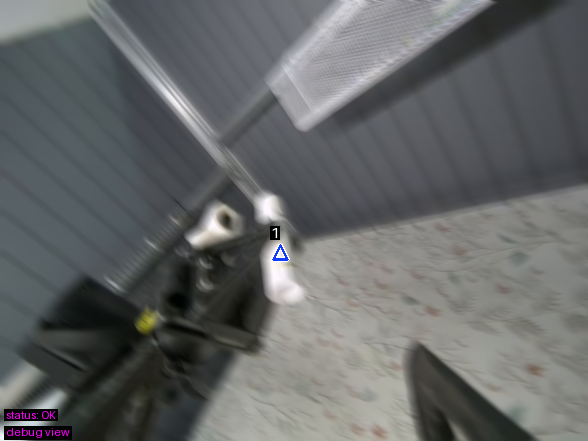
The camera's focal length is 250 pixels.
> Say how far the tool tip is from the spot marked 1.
94 millimeters
